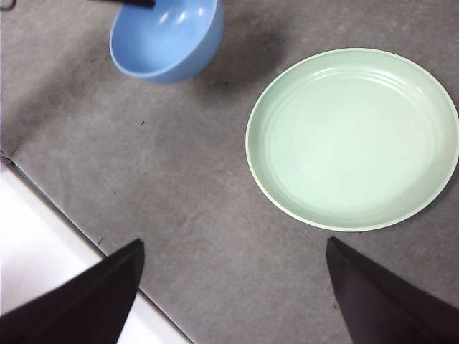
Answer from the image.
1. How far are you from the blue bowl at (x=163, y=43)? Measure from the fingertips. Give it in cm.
35.9
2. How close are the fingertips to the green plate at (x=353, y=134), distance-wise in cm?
25.7
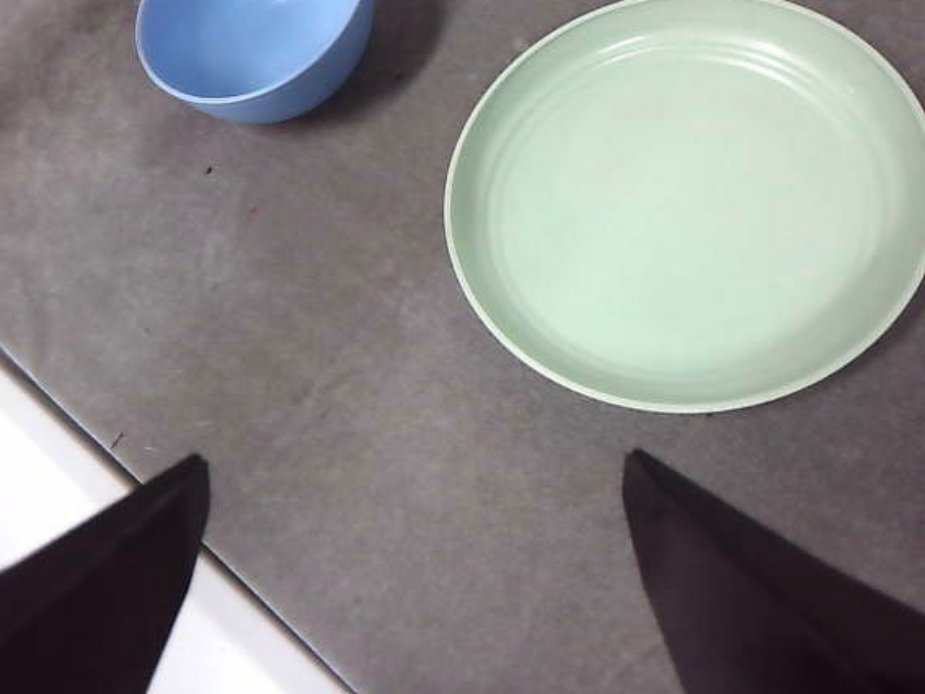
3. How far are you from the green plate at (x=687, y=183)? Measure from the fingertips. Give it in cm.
25.9
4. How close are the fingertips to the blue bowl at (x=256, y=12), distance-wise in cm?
39.5
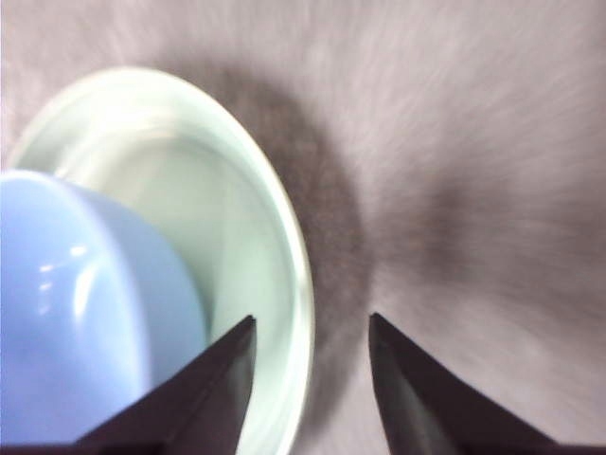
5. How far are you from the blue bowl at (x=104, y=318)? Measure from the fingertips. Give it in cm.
13.3
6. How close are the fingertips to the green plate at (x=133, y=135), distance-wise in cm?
15.0
